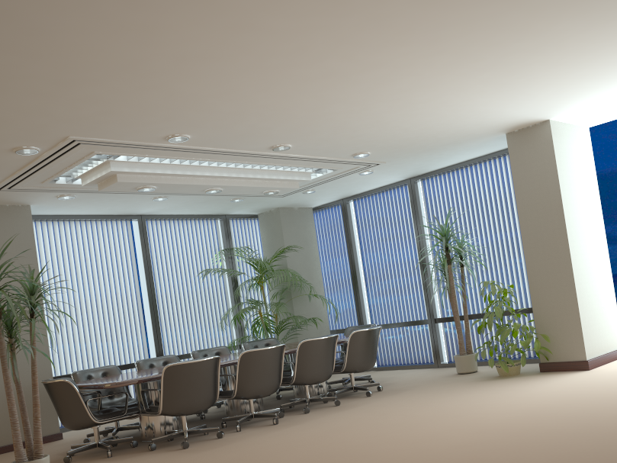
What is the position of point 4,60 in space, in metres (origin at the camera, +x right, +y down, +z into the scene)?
(-1.95, -1.09, 4.53)

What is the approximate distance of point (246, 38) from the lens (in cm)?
468

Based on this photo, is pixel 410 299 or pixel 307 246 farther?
pixel 307 246

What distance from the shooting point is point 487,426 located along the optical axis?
5.46 m

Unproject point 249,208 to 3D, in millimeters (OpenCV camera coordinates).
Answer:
(-990, -378, 11513)

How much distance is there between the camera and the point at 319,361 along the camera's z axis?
25.5 ft

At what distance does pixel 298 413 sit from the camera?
7.79 meters

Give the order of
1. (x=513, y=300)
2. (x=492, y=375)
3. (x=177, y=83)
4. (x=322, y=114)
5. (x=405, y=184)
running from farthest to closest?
1. (x=405, y=184)
2. (x=513, y=300)
3. (x=492, y=375)
4. (x=322, y=114)
5. (x=177, y=83)

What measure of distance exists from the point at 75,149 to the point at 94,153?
0.28 meters

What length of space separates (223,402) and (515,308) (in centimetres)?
434

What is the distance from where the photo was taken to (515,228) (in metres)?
9.56

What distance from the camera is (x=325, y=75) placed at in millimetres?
5604

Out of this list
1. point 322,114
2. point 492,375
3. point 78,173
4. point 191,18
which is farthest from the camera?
point 492,375

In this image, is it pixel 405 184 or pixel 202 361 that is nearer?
pixel 202 361

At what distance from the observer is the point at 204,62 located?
16.4 ft

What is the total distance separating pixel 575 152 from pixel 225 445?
5.58 metres

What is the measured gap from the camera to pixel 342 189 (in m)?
10.9

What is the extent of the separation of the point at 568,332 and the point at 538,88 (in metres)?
3.01

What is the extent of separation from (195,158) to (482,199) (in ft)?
14.6

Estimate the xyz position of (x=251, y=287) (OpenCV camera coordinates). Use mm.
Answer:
(-966, 947, 11397)

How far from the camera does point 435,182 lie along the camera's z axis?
1052 centimetres

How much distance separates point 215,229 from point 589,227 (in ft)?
20.3

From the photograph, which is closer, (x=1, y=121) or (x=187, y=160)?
(x=1, y=121)
